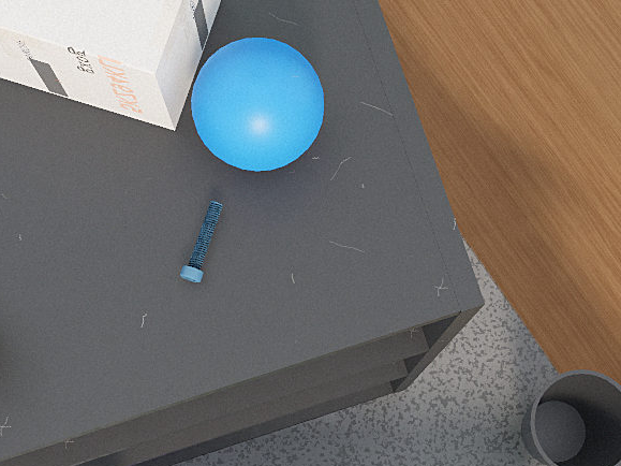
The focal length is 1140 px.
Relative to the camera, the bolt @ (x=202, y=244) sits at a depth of 19.7 inches.
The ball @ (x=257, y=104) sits 18.2 inches from the camera.
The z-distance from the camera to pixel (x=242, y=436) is 34.7 inches.
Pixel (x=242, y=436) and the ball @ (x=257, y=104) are 18.5 inches apart.
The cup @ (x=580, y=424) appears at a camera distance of 35.1 inches.
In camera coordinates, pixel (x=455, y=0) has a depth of 42.1 inches.
